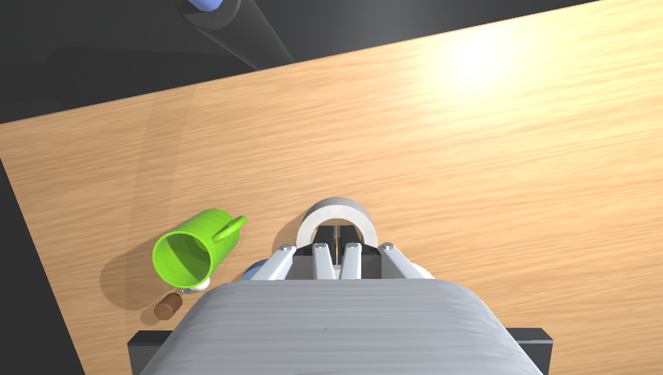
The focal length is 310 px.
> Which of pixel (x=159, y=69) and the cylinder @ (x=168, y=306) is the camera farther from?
pixel (x=159, y=69)
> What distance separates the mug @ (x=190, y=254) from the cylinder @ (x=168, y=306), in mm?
94 millimeters
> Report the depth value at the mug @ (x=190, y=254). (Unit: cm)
45.4 centimeters
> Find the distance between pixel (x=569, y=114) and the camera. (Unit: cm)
43.7 centimeters
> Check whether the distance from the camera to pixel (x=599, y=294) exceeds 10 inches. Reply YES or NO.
YES
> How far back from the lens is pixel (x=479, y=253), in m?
0.479 meters
